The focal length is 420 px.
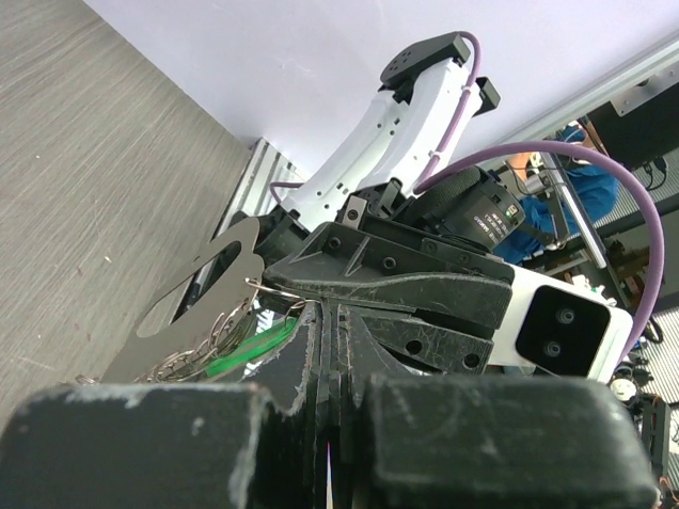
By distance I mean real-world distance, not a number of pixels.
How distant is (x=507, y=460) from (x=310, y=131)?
2.641ft

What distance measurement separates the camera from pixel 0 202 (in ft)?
1.358

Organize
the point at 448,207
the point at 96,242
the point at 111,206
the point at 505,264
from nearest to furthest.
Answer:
the point at 505,264 → the point at 448,207 → the point at 96,242 → the point at 111,206

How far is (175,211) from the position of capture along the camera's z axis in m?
0.576

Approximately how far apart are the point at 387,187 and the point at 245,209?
380mm

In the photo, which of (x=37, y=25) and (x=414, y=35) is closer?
(x=37, y=25)

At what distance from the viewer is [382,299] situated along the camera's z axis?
178mm

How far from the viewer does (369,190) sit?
0.368 meters

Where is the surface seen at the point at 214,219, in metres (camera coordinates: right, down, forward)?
(-0.187, -0.052, 0.624)

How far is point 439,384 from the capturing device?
0.034 m

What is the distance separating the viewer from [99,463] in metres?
0.029

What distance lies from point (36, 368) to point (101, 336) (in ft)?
0.212

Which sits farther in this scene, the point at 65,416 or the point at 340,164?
the point at 340,164

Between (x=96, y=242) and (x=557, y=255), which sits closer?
(x=96, y=242)

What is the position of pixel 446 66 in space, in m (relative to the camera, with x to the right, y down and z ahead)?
(0.110, -0.193, 0.429)

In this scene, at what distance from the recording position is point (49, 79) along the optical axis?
1.689 feet

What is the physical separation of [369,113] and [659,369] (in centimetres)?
384.7

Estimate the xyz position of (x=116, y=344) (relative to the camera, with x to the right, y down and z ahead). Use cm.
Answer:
(-23.5, 9.5, 43.9)

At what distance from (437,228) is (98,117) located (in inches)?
19.26

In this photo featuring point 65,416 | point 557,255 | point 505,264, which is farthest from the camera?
point 557,255

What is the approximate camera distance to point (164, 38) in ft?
2.249

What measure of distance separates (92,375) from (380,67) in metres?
0.600

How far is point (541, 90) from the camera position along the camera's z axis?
0.688m
